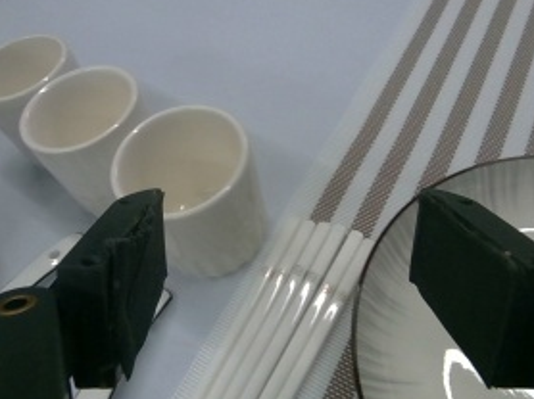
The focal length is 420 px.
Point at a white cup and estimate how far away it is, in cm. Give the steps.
Pixel: (185, 154)
Opposite edges: (167, 111), (208, 275)
Size in the image = √((208 − 167)² + (275 − 111)²) = 169 px
Physical size ≈ 8.3 cm
Distance = focal length × physical size ÷ size in the image = 420 × 8.3 ÷ 169 = 20.6 cm
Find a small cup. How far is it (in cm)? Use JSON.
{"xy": [35, 58], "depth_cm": 27.1}
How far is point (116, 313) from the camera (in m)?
0.069
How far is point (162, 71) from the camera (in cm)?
33.2
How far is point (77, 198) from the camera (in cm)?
23.6
